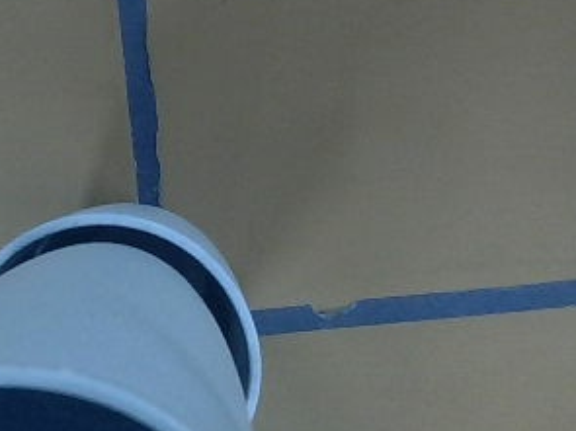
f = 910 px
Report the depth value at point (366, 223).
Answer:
In camera coordinates, point (366, 223) has a depth of 33.2cm.
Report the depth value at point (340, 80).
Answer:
In camera coordinates, point (340, 80) has a depth of 32.5cm.
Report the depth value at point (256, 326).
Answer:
In camera coordinates, point (256, 326) has a depth of 33.3cm.
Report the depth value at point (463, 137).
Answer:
In camera coordinates, point (463, 137) has a depth of 33.1cm.
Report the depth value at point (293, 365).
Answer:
In camera coordinates, point (293, 365) has a depth of 33.7cm.
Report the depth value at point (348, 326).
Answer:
In camera coordinates, point (348, 326) has a depth of 33.7cm.
